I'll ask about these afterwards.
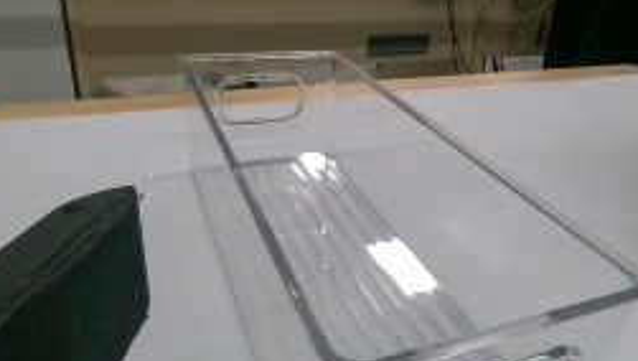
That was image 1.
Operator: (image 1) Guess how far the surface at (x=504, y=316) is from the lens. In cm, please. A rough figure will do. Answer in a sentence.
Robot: The depth is 22 cm.
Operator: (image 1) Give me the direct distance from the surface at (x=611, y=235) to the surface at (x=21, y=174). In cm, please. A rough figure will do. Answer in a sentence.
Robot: The distance is about 36 cm.
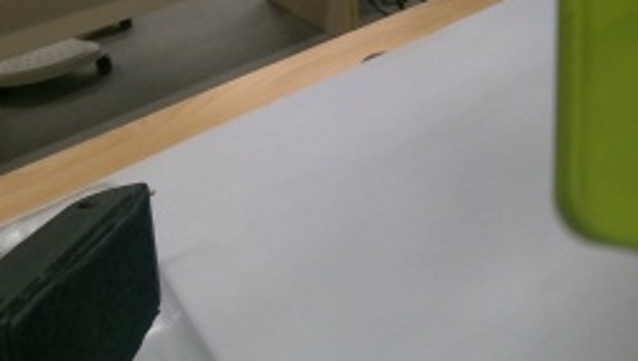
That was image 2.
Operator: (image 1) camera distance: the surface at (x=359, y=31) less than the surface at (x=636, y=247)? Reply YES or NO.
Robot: NO
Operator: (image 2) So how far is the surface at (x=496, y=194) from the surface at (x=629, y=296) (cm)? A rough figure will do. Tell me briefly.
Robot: Close to 11 cm.
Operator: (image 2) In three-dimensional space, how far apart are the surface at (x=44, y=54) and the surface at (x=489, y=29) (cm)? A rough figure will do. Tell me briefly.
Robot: Estimated: 168 cm.
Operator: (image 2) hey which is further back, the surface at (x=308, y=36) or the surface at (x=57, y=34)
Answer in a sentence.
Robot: The surface at (x=308, y=36) is deeper.
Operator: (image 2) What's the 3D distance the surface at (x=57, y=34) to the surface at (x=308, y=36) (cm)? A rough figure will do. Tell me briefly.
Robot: Around 86 cm, point to point.
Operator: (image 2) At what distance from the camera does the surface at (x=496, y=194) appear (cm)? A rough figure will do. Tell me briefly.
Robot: 38 cm.
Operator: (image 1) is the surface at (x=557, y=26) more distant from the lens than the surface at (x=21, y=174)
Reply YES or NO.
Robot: YES
